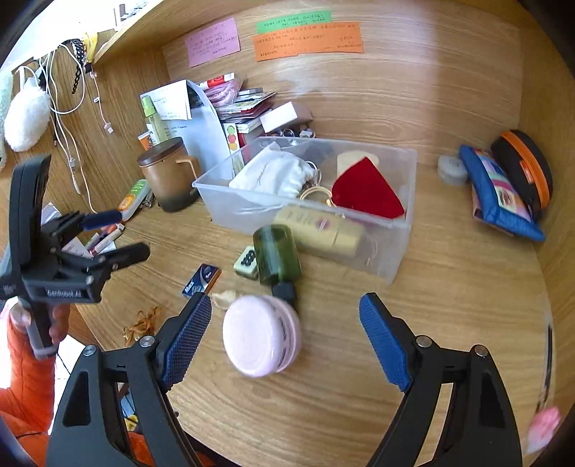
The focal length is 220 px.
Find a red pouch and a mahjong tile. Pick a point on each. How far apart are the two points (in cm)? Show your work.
Red pouch: pixel (363, 190), depth ≈ 22.9 cm
Mahjong tile: pixel (246, 262), depth ≈ 23.3 cm
Gap across the image ≈ 14.9 cm
Depth gap = 23.3 − 22.9 = 0.4 cm
Straight-line distance = √(gap across the image² + depth gap²) = √(14.9² + 0.4²) = 14.9 cm
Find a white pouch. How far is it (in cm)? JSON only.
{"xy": [277, 172], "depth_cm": 30.6}
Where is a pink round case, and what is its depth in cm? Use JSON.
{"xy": [261, 336], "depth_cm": 13.4}
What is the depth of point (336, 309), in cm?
19.4
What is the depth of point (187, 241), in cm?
30.1
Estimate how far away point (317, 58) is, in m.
0.300
